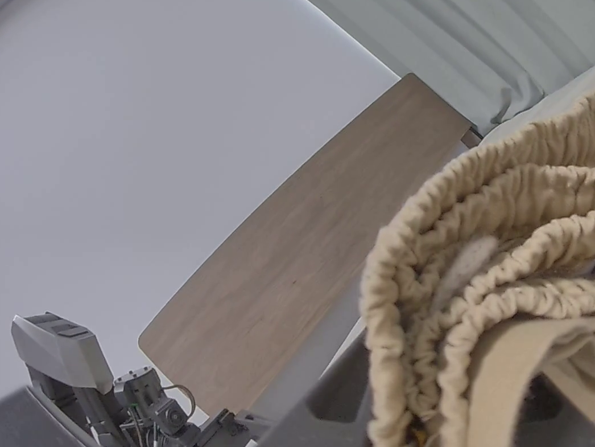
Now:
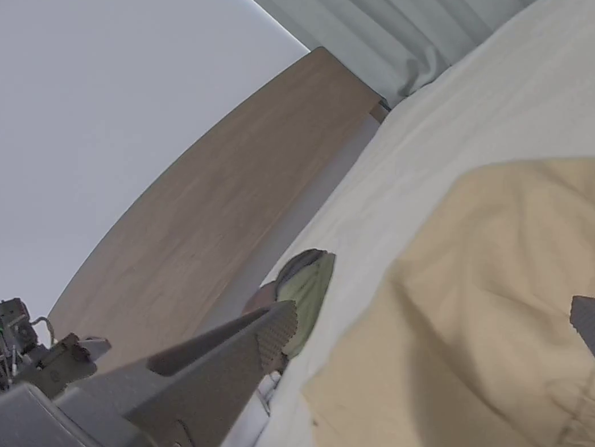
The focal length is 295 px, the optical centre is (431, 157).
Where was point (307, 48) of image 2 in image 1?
[398, 75]
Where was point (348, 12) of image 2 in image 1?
[441, 41]
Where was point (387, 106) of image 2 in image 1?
[479, 133]
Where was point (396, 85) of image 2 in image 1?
[489, 113]
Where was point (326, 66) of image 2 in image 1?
[417, 94]
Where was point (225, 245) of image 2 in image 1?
[326, 272]
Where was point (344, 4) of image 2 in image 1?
[437, 33]
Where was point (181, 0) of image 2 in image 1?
[271, 29]
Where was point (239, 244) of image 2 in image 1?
[339, 271]
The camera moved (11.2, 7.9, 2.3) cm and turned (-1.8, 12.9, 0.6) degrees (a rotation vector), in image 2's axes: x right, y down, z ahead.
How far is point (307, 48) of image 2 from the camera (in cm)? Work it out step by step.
In image 1: (398, 75)
Lens distortion: too large to triangulate
Depth by eye ≈ 128.0 cm
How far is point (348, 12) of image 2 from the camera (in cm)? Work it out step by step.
In image 1: (441, 41)
Lens distortion: too large to triangulate
Depth by eye ≈ 110.3 cm
